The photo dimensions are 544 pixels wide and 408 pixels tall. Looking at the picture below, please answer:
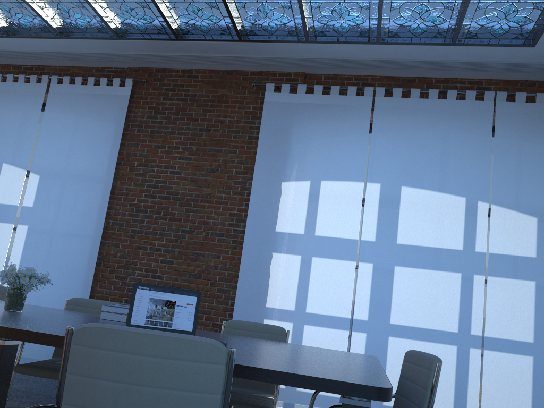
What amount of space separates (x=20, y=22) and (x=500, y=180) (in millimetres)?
5862

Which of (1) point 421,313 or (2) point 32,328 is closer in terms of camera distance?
(2) point 32,328

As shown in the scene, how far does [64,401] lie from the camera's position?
151cm

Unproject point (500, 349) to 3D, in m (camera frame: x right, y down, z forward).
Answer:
(2.33, 1.29, 4.79)

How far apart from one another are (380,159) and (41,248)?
171 inches

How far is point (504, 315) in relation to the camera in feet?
15.9

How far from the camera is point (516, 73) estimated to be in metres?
5.30

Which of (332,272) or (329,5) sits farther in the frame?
(332,272)

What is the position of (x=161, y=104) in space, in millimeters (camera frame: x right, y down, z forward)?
(-1445, -1545, 6170)

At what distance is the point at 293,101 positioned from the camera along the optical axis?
576 cm

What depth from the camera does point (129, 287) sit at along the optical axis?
18.8ft

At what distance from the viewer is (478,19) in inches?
178

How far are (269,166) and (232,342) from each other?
10.1 ft

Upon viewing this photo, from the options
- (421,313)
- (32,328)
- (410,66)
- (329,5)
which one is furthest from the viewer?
(410,66)

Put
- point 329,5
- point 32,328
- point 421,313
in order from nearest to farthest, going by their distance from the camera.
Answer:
point 32,328, point 329,5, point 421,313

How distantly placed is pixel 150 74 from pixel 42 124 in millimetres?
1620

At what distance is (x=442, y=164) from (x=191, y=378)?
4.50 metres

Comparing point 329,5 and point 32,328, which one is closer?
point 32,328

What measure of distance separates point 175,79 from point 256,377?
204 inches

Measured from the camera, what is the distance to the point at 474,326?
192 inches

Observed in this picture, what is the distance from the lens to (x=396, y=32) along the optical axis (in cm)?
487

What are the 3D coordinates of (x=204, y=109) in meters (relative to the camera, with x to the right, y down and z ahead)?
(-0.86, -1.45, 6.04)

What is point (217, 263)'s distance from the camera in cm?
559
